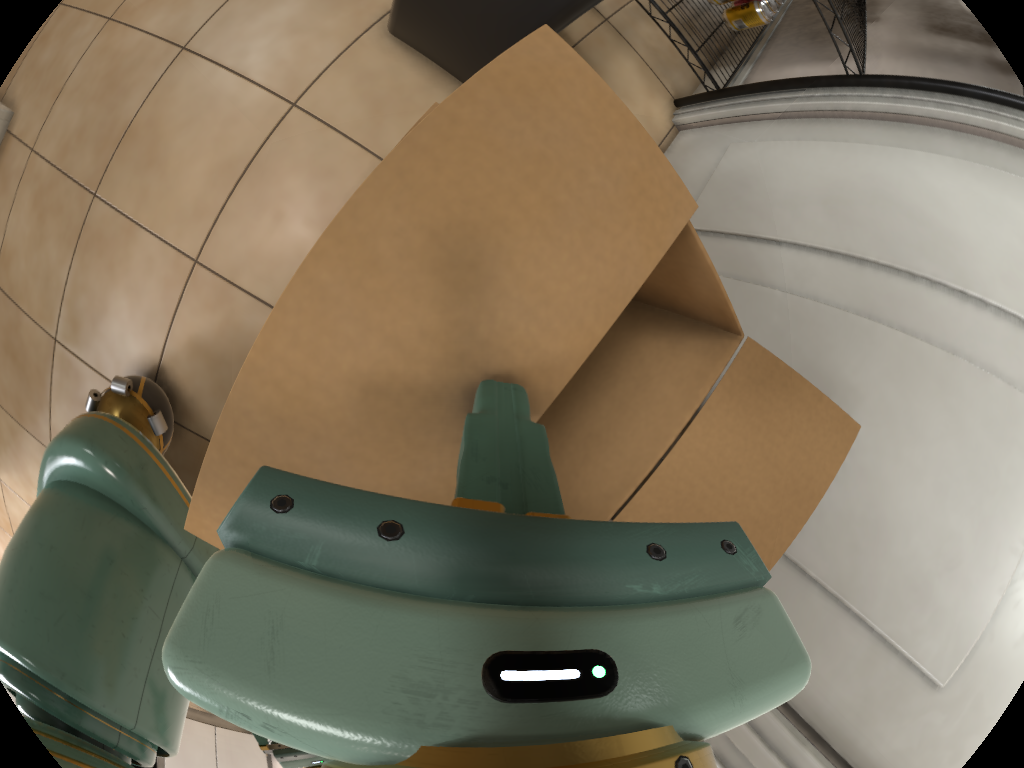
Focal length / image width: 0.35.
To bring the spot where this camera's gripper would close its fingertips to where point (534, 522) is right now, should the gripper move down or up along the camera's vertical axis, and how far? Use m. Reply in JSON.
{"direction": "down", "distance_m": 0.018}

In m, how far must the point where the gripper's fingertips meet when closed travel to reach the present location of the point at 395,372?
0.04

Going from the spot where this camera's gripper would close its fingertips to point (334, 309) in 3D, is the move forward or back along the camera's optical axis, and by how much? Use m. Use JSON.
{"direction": "back", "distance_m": 0.033}

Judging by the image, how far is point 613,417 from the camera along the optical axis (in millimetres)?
294

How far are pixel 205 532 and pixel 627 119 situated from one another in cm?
29.1

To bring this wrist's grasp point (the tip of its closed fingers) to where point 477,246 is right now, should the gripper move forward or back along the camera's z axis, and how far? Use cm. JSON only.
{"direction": "back", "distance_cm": 2.2}

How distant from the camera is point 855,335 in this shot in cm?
23.9

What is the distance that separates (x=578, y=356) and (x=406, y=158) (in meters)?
0.11

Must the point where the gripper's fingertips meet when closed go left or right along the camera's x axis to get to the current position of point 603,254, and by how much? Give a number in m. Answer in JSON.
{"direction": "right", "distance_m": 0.047}

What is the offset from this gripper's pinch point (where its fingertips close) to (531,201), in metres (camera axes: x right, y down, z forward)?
(0.013, -0.081, -0.022)

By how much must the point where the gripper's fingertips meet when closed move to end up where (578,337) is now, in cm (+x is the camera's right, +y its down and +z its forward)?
(3.6, -2.9, 0.8)

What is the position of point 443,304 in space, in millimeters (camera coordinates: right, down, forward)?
(-26, -31, 134)

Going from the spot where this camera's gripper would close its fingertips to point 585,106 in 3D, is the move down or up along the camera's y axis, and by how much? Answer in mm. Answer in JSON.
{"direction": "up", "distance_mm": 130}

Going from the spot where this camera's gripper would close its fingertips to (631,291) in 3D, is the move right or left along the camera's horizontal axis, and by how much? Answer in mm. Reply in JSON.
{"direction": "right", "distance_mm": 63}

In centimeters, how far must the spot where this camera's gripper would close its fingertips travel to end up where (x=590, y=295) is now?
6.3

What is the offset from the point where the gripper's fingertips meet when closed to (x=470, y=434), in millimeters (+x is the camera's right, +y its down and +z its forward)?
(-7, 8, -44)

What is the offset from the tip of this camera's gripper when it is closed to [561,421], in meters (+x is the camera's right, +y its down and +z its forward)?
(0.053, 0.028, 0.184)

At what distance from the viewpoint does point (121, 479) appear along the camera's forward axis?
0.25 metres

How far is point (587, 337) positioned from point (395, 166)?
0.11 meters

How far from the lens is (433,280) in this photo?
129mm
